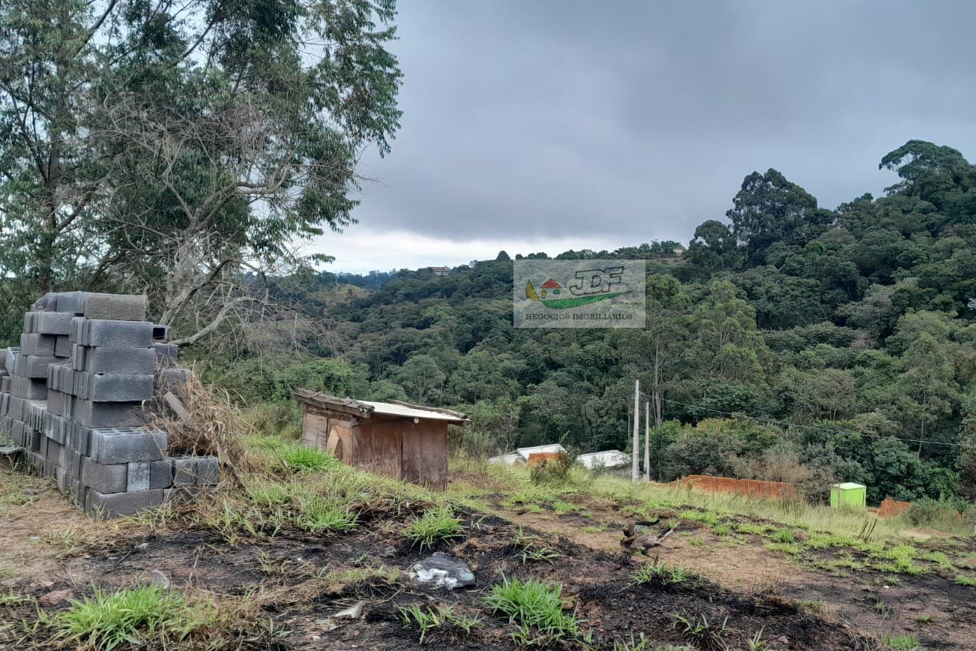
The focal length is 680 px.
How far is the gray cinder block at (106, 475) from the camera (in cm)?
441.0
